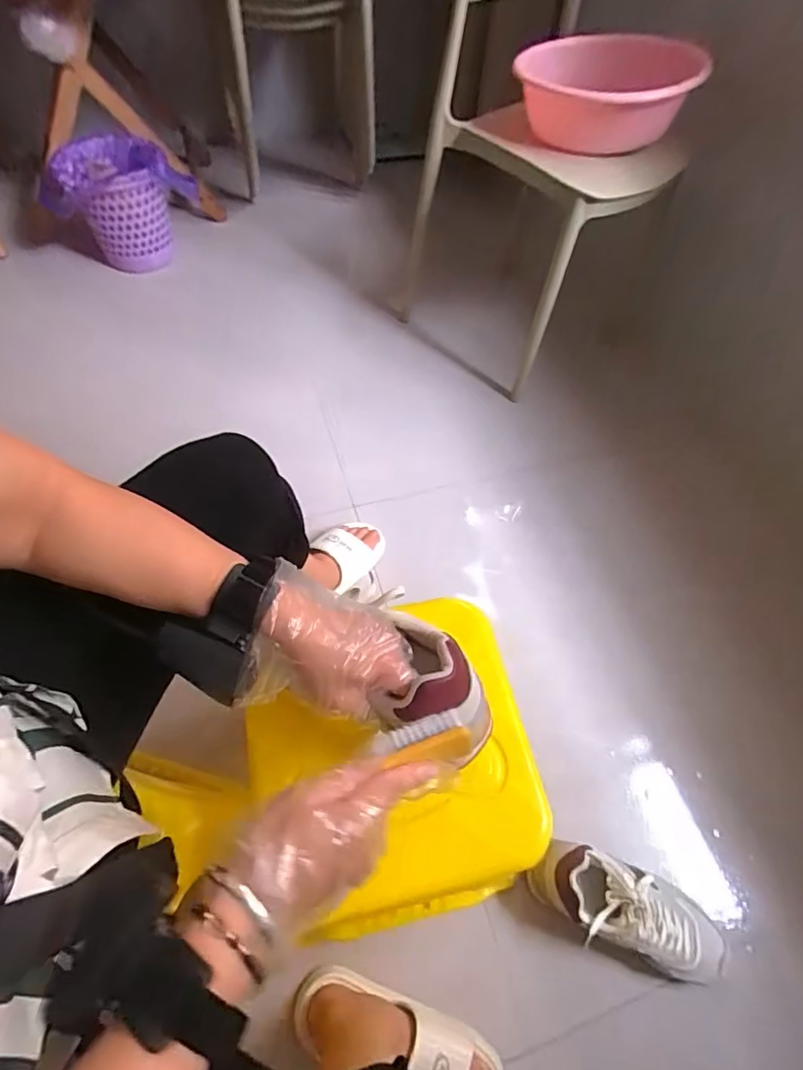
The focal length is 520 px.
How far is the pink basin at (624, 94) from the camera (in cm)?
89.6
